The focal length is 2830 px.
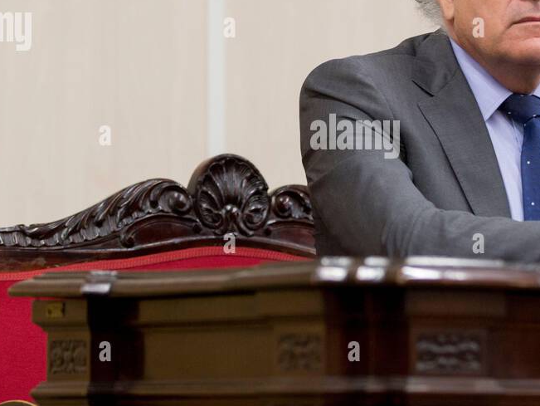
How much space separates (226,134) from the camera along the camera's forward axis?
7068 mm

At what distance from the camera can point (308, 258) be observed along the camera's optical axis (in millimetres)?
6045

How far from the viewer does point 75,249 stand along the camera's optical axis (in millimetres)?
5687

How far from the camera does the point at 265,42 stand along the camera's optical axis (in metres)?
7.10

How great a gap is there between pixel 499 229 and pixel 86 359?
0.85 m

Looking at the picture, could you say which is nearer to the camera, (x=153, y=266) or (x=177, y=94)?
(x=153, y=266)

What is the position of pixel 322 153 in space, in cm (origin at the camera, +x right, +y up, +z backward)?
(8, 8, -459)

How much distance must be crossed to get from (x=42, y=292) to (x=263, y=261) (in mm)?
2606

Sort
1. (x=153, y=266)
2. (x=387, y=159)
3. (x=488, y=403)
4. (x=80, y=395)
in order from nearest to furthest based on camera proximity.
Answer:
(x=488, y=403) < (x=80, y=395) < (x=387, y=159) < (x=153, y=266)

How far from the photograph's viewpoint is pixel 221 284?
288cm

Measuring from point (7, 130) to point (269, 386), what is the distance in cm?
405

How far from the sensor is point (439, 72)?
4.89 m

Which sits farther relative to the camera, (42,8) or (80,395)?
(42,8)

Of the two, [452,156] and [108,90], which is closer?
[452,156]

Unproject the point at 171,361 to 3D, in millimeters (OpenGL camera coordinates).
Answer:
(-109, -176, -3147)

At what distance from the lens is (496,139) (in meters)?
4.82

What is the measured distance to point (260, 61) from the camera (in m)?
7.09

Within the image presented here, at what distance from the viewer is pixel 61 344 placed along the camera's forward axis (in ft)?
11.0

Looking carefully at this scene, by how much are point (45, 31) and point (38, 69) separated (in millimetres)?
98

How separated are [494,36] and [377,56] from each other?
0.78 feet

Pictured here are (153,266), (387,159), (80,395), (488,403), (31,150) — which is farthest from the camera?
(31,150)

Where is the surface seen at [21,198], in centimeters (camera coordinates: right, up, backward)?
(-59, 1, -674)

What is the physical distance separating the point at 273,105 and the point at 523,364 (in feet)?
14.3
